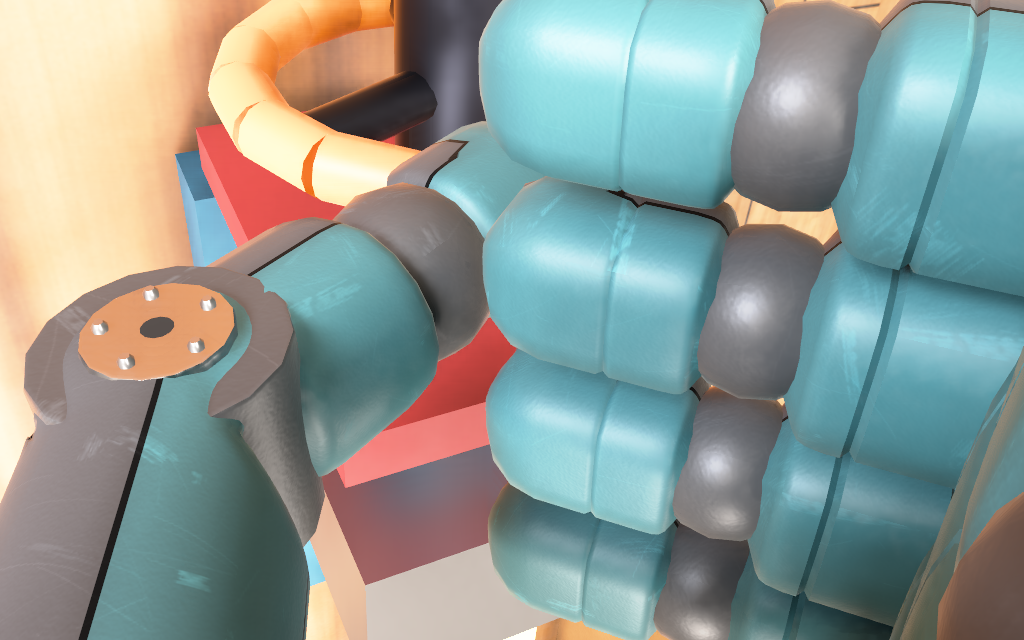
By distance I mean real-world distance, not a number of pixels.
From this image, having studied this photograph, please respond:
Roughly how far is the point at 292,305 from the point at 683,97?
5.6 centimetres

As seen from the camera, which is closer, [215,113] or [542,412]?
[542,412]

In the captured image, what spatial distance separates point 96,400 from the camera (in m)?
0.11

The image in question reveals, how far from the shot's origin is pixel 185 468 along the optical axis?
3.99 inches

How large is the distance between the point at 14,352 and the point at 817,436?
0.992 ft

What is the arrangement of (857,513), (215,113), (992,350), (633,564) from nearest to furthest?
(992,350) < (857,513) < (633,564) < (215,113)

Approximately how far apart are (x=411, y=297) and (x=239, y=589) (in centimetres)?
5.1

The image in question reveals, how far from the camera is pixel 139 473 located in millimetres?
99

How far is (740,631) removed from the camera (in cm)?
14.7

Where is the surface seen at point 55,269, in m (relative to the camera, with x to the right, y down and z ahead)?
(-0.152, -0.017, 0.325)

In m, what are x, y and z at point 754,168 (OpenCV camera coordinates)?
(0.025, -0.016, 0.102)

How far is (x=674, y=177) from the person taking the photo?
105mm

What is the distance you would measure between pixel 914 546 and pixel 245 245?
0.10 meters

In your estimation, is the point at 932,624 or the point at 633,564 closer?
the point at 932,624

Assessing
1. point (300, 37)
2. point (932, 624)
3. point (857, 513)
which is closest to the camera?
point (932, 624)

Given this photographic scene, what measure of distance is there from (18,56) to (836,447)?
25.9 cm

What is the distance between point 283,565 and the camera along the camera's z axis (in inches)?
4.06

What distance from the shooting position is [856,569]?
0.421 ft

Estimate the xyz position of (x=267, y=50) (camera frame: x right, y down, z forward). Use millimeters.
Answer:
(-56, -62, 224)

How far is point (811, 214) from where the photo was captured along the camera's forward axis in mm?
1806

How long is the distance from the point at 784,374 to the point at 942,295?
0.065ft

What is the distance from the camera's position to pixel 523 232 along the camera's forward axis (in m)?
0.12

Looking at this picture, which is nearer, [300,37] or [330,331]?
[330,331]
